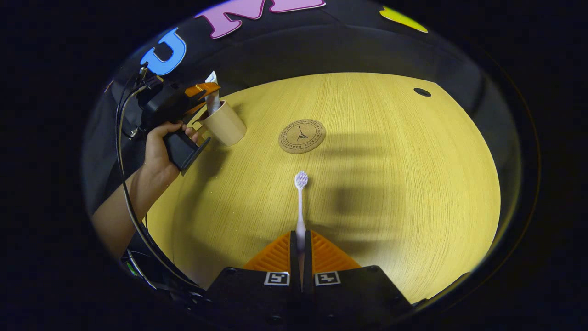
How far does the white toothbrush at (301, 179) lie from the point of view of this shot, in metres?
0.194 metres.
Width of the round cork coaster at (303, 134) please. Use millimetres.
92 millimetres.
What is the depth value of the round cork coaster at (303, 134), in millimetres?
269 millimetres.
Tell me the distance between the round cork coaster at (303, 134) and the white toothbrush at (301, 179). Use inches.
4.6 inches.
